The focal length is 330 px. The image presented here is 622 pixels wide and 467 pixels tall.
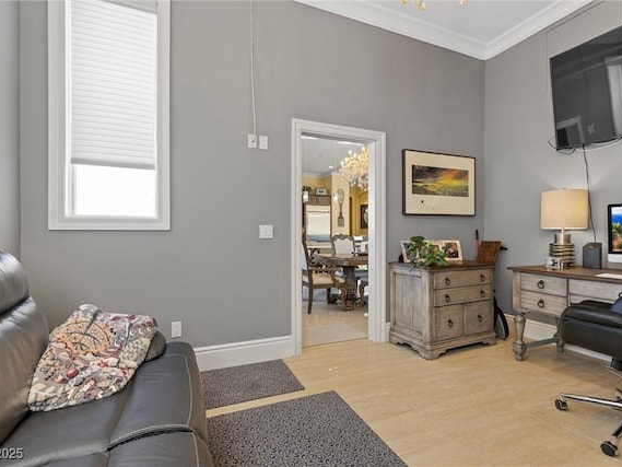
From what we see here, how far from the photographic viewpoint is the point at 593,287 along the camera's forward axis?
236 centimetres

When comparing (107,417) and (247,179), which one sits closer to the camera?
(107,417)

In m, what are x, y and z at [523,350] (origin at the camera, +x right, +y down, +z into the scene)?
(1.81, 1.00, 2.83)

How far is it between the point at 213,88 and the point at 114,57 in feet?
2.37

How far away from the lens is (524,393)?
228cm

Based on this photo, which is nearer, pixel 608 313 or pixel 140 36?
pixel 608 313

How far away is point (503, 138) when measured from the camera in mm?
3807

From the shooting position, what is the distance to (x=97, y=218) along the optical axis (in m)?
2.41

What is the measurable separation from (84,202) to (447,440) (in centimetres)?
281

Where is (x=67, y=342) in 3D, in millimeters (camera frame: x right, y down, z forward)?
(-1131, 507, 1539)

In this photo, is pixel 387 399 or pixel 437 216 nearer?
pixel 387 399

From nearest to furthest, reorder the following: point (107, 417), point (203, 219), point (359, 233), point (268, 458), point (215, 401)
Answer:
point (107, 417), point (268, 458), point (215, 401), point (203, 219), point (359, 233)

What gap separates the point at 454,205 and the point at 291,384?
2.68m

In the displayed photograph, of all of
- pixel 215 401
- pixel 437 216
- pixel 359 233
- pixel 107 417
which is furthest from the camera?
pixel 359 233

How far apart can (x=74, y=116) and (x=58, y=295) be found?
1274mm

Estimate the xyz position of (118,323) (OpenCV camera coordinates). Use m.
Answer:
(-1.04, 0.49, 1.80)

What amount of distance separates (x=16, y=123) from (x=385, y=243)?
3089 mm

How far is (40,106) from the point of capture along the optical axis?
7.41 feet

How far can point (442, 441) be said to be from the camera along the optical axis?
1772 mm

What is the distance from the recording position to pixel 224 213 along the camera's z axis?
2782 mm

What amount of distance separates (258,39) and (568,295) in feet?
10.7

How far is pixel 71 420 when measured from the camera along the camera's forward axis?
1.19m

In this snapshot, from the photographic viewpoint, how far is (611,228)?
2.70m
